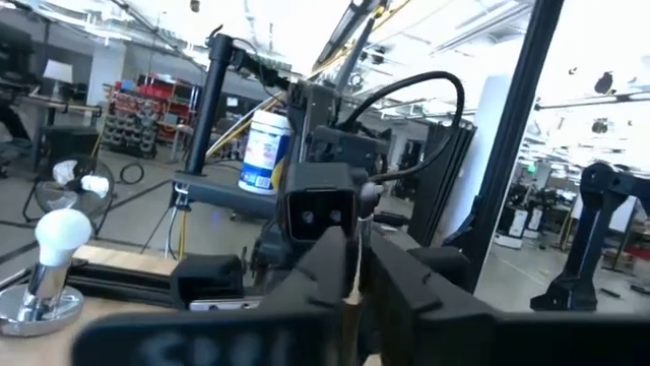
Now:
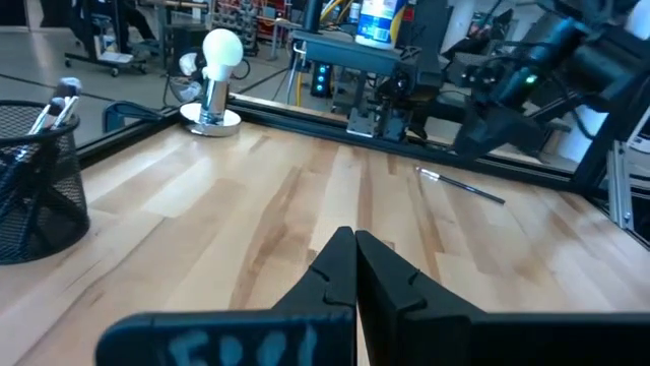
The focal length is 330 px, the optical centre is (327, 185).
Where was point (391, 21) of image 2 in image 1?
[272, 171]
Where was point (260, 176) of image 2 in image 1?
out of view
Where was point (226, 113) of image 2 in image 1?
[64, 294]
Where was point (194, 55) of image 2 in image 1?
[73, 163]
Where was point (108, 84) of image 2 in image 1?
out of view
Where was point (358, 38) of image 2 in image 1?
[240, 183]
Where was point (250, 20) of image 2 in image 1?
[149, 125]
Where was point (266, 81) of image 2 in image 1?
[161, 187]
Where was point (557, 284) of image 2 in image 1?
out of view
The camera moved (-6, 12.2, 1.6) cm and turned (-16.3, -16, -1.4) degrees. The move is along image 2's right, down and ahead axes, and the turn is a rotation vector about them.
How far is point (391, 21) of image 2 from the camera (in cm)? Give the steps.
Match in image 1: (272, 171)
Lens distortion: small
Without the rotation = (272, 171) rotated by (16.3, 16, 1.4) degrees = (367, 73)
Parallax in y = 73 − 21 = 52 px
Pixels from centre = 73 − 185 = -112 px
Depth = (focal length × move down − pixels from centre × move ahead) / parallax = (330 × 12.2 − (-112) × 1.6) / 52 = (4026 − (-179.2)) / 52 = 4205.2 / 52 = 80.9 cm
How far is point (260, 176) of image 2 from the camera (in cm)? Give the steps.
Match in image 1: out of view, so can't triangulate
Estimated depth ≈ 43.1 cm
